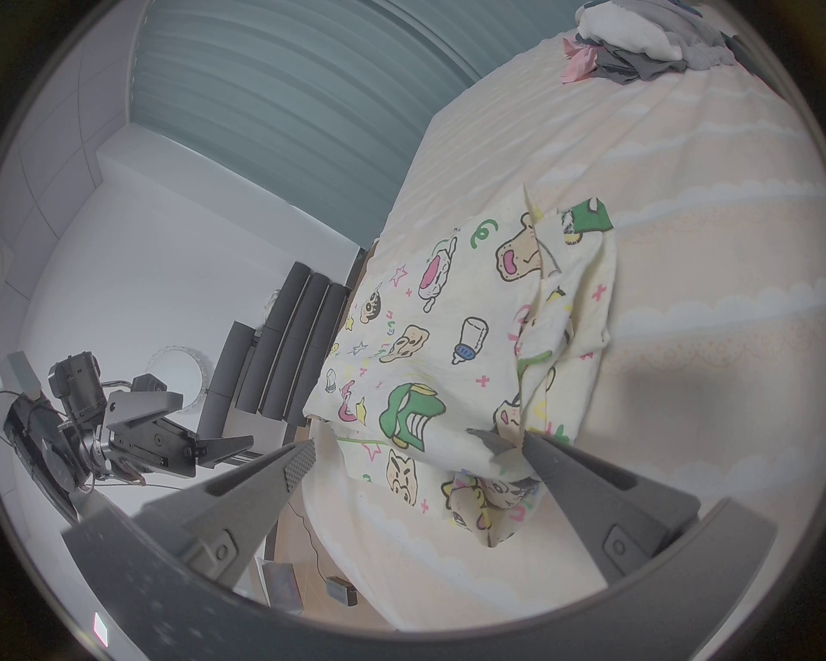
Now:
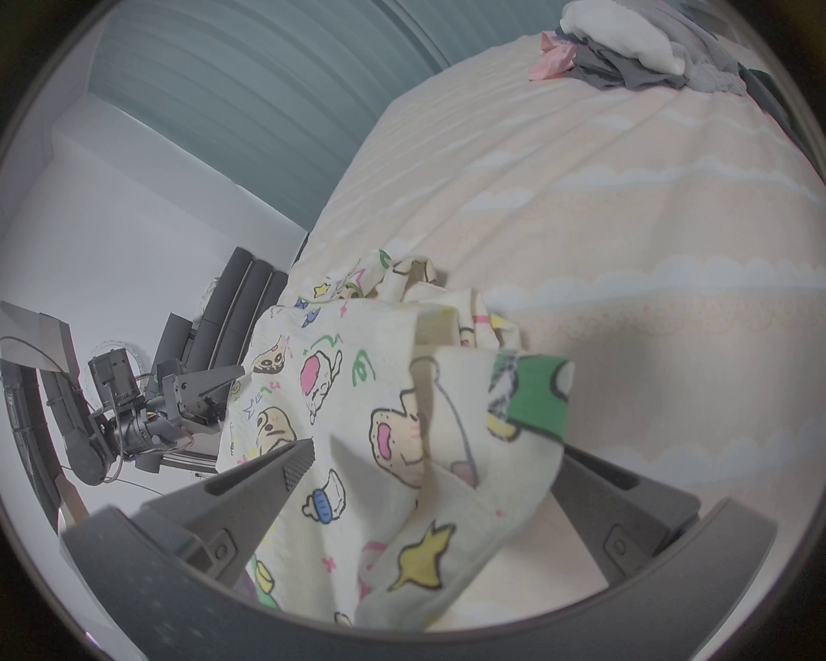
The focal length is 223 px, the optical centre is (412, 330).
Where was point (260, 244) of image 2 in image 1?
[317, 259]
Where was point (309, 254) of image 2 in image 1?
[386, 247]
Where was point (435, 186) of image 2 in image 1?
[507, 173]
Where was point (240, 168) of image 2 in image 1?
[294, 189]
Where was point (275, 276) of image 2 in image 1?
[331, 287]
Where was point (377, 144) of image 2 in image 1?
[432, 153]
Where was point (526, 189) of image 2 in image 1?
[582, 164]
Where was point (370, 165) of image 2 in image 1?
[432, 169]
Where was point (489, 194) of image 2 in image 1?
[555, 171]
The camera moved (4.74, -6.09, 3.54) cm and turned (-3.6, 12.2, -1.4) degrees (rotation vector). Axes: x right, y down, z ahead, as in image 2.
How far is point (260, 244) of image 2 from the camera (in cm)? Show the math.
Same point in image 1: (317, 259)
Lens distortion: too large to triangulate
Estimated depth ~ 150.7 cm
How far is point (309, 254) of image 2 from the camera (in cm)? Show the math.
Same point in image 1: (386, 247)
Lens distortion: too large to triangulate
Estimated depth ~ 37.1 cm
